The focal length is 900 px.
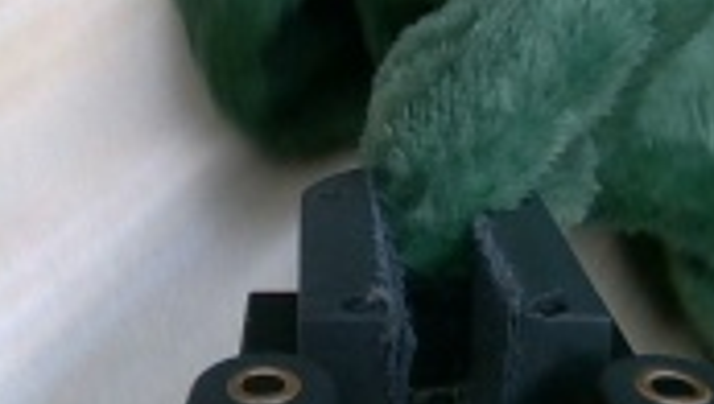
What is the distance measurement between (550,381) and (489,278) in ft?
0.05

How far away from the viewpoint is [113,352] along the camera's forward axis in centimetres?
16.7

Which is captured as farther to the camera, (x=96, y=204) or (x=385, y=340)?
(x=96, y=204)

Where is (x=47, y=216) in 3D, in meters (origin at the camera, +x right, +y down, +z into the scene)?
(-0.062, 0.003, 0.178)

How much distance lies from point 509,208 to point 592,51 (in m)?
0.02

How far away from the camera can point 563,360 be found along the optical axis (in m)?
0.08

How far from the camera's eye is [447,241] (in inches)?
3.99

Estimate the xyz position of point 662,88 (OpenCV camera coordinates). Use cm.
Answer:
(5.0, -1.9, 14.9)

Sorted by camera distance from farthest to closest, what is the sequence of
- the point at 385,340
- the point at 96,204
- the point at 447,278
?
1. the point at 96,204
2. the point at 447,278
3. the point at 385,340

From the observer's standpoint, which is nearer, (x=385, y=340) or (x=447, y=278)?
(x=385, y=340)

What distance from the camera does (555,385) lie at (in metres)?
0.08

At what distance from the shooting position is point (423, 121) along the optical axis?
0.10 metres

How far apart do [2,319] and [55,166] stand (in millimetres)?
34

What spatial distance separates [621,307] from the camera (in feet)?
0.63

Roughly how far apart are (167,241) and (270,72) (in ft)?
0.13

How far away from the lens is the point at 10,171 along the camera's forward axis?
18.2 centimetres

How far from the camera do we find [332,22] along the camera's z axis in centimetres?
17.6

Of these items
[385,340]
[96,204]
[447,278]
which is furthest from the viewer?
[96,204]

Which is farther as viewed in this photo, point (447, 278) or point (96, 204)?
point (96, 204)

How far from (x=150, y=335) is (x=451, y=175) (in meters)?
0.09

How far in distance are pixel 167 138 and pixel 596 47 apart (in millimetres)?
112

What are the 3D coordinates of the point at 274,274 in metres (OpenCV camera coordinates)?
(-0.017, 0.014, 0.180)

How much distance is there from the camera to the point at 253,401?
0.231ft
